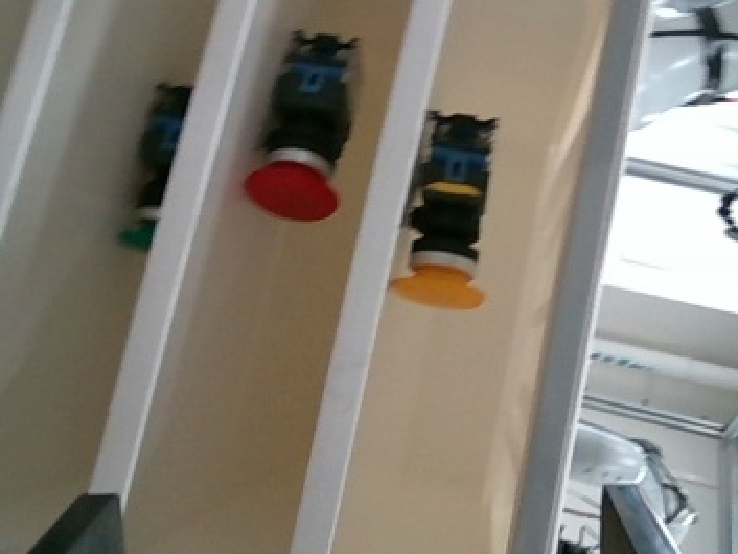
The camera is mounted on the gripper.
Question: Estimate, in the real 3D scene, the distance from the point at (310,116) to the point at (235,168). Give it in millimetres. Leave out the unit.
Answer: 48

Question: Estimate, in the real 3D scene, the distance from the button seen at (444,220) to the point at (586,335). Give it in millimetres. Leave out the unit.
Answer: 103

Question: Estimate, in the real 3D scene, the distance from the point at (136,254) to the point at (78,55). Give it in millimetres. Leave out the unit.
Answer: 111

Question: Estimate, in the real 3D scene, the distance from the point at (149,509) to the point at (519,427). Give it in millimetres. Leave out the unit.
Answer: 131

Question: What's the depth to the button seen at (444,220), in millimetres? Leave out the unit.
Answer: 328

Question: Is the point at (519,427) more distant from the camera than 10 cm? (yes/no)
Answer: Yes.

